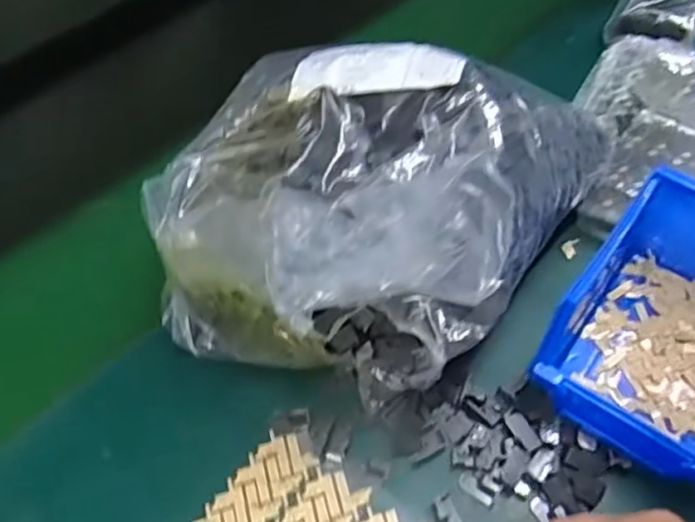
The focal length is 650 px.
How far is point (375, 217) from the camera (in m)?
0.314
